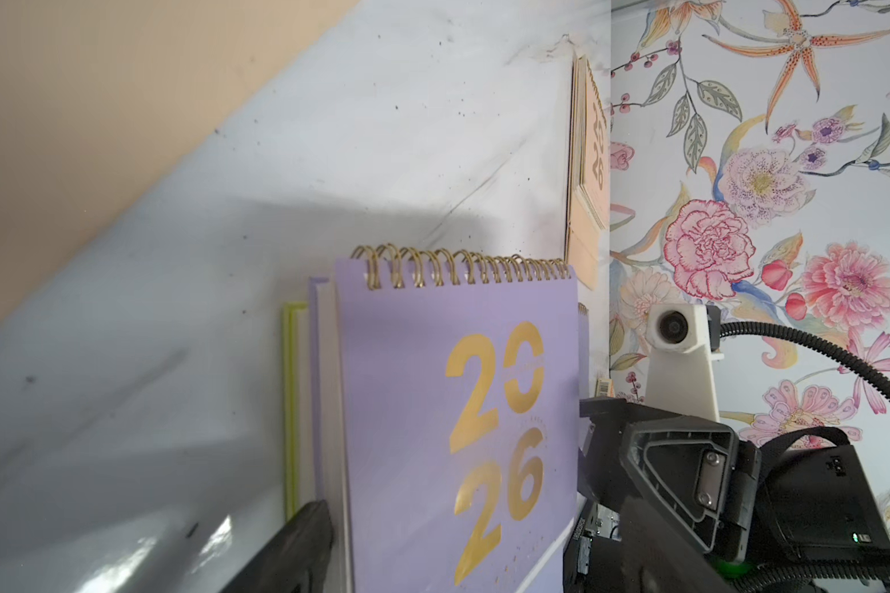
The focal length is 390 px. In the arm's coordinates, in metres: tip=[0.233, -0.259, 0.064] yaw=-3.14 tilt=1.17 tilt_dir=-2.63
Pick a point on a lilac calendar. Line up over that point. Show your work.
Lilac calendar: pixel (457, 356)
Where the gripper would land: (412, 506)
Gap right in the image ≈ 0.019 m
Gap up in the image ≈ 0.036 m
Image right, in the arm's axes = (cos(yaw), sin(yaw)) = (cos(-3.14), sin(-3.14)) = (-1.000, -0.002)
Image up, in the arm's axes = (-sin(yaw), cos(yaw)) = (0.002, -1.000)
Move = gap right × image right + gap up × image up = 0.019 × (-1.000, -0.002) + 0.036 × (0.002, -1.000) = (-0.019, -0.036) m
Goal = tip + move = (0.233, -0.259) + (-0.019, -0.036) = (0.214, -0.295) m
Length of the move = √((-0.019)² + (-0.036)²) = 0.041 m
Lined up before the move (within 0.02 m)? 0.041 ≥ 0.02, so no
